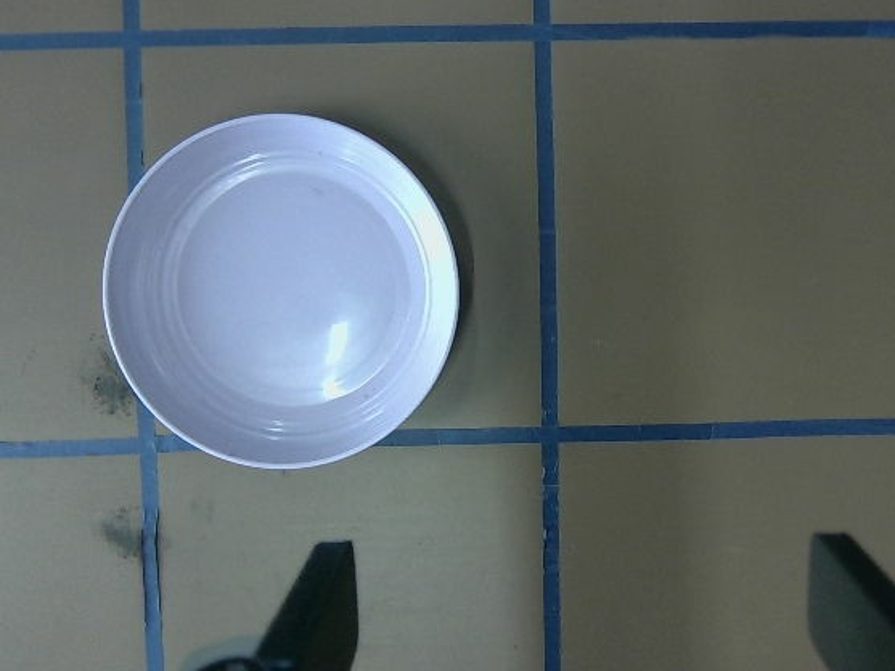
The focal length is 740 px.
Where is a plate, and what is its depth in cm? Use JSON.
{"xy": [280, 265], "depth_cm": 43.9}
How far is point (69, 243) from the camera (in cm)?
43.8
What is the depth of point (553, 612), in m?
0.451
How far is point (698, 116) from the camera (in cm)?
44.1
